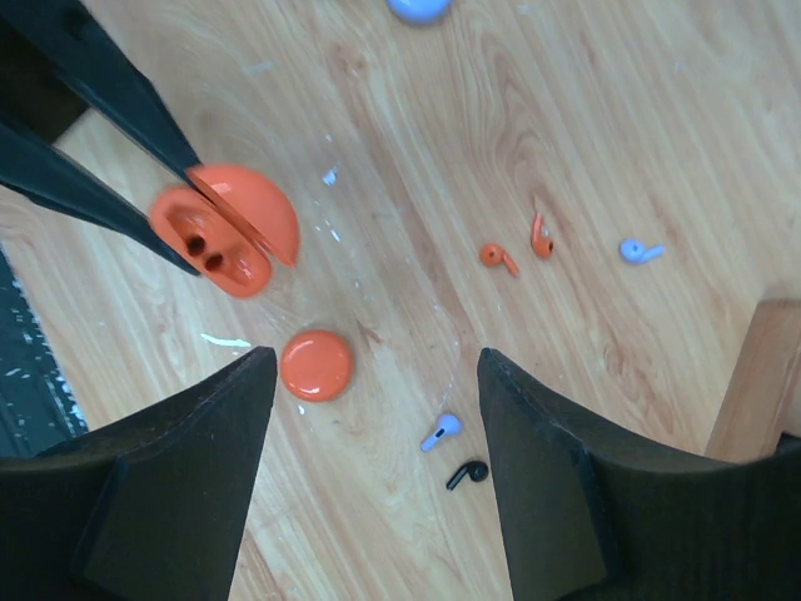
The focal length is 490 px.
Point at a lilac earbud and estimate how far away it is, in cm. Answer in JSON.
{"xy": [448, 426], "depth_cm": 34.2}
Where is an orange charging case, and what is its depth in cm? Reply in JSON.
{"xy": [227, 228], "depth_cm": 17.2}
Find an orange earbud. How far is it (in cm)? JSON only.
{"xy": [493, 256], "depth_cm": 34.6}
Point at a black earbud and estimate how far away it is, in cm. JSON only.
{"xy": [477, 468], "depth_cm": 34.5}
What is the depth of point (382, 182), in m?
0.351
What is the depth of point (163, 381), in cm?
33.8
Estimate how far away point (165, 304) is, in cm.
33.9
